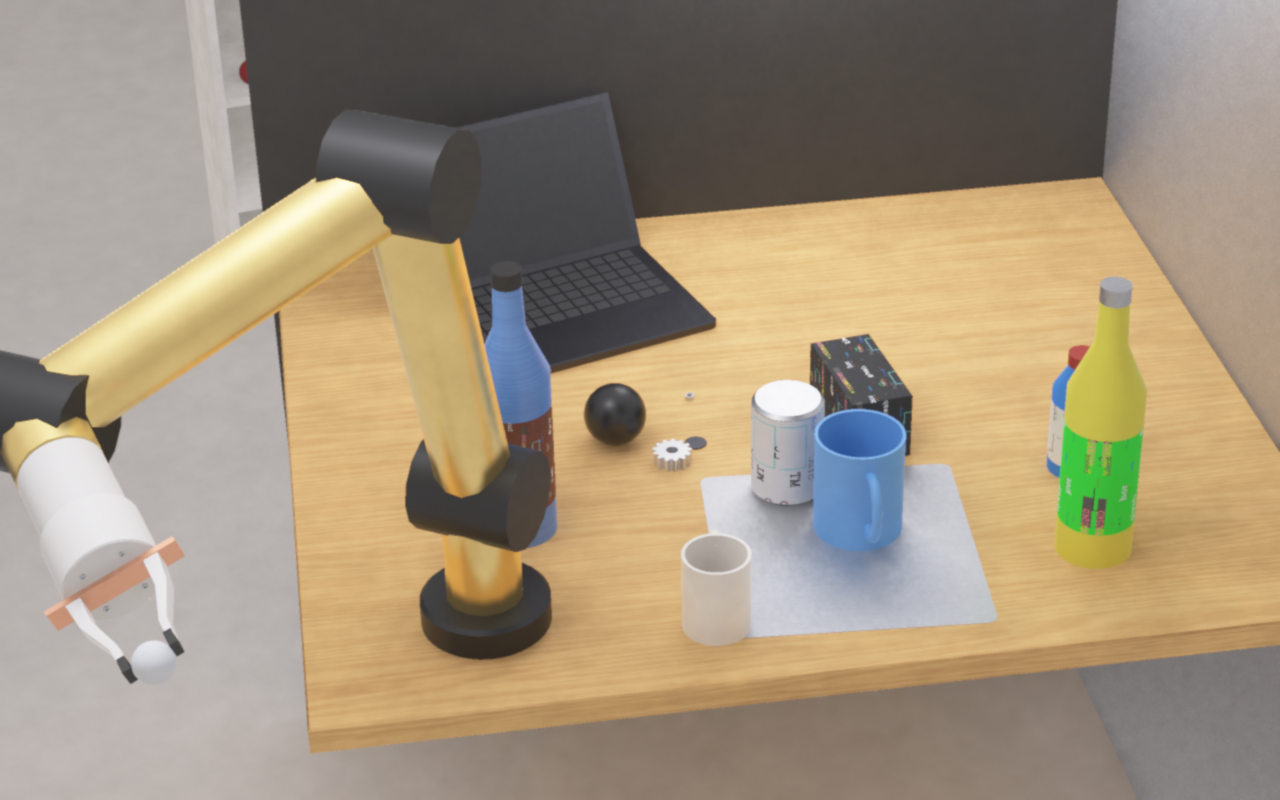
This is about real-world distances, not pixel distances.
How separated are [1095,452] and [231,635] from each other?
160.3 cm

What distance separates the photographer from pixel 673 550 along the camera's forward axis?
8.558 feet

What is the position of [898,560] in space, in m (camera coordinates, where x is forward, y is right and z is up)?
(2.586, 0.256, -0.159)

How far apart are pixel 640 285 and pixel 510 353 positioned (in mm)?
543

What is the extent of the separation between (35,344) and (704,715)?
1493mm

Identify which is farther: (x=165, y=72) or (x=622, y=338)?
(x=165, y=72)

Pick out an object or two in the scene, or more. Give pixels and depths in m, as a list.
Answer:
- gear [672,455]: 2.726 m
- bottle [1102,441]: 2.488 m

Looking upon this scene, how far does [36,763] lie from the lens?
3477 mm

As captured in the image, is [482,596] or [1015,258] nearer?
[482,596]

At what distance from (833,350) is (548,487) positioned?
45.9 cm

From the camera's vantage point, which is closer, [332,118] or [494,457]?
[494,457]

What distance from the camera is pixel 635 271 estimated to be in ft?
10.038

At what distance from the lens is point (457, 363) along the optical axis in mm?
2265

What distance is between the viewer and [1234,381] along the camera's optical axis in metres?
2.858

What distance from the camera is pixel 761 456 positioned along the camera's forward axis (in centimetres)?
264.6

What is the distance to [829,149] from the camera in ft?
10.443

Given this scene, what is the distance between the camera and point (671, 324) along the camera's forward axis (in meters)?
2.957

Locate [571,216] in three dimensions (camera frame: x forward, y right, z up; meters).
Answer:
(3.079, -0.081, 0.217)
